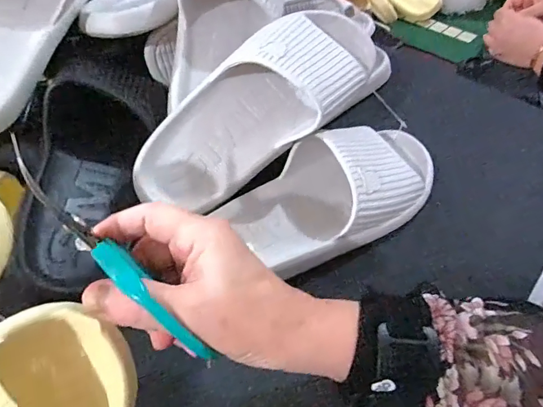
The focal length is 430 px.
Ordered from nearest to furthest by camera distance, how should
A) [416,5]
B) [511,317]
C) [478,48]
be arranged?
[511,317]
[478,48]
[416,5]

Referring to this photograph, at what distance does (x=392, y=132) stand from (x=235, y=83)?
0.173 metres

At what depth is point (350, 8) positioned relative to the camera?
63.2cm

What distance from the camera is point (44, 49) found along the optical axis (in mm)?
396

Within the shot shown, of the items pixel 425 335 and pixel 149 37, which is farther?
pixel 149 37

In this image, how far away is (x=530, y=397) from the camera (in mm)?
244

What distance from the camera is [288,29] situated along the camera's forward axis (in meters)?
0.382

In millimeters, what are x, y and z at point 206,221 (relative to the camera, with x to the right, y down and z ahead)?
(-35, 9, 246)

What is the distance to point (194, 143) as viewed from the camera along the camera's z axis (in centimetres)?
39.3

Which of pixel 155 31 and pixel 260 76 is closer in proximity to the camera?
pixel 260 76

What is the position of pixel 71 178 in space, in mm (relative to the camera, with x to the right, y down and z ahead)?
(-168, -24, 383)

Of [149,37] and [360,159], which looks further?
[149,37]

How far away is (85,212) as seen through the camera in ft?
1.244

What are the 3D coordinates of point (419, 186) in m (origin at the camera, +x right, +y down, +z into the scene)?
(0.138, -0.017, 0.391)

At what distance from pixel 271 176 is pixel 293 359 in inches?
7.47

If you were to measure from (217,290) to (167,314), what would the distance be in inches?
1.05

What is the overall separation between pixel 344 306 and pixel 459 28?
802 millimetres

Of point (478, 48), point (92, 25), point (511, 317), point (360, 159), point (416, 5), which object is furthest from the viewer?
point (416, 5)

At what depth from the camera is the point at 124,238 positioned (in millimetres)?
262

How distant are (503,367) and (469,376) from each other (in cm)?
2.0

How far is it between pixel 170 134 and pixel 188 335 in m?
0.210

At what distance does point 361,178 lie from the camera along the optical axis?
14.11 inches

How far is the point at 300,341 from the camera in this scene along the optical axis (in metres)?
0.241
